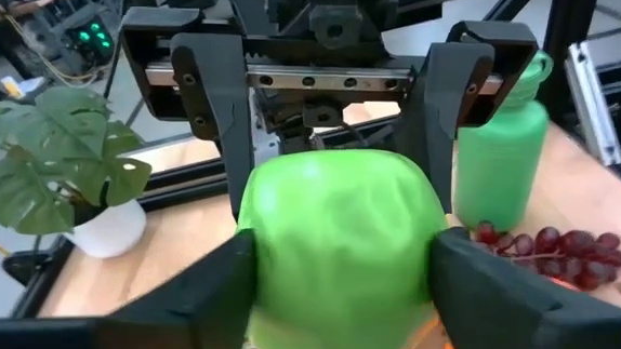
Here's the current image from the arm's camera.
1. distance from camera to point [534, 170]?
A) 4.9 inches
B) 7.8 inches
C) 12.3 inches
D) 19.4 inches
C
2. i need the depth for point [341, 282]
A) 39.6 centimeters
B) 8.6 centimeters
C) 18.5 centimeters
B
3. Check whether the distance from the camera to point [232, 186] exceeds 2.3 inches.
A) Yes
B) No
A
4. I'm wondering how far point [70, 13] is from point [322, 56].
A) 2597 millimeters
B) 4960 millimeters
B
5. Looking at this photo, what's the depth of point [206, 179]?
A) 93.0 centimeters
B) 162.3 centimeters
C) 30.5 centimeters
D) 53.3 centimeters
D
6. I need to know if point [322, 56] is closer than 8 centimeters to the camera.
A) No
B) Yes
A
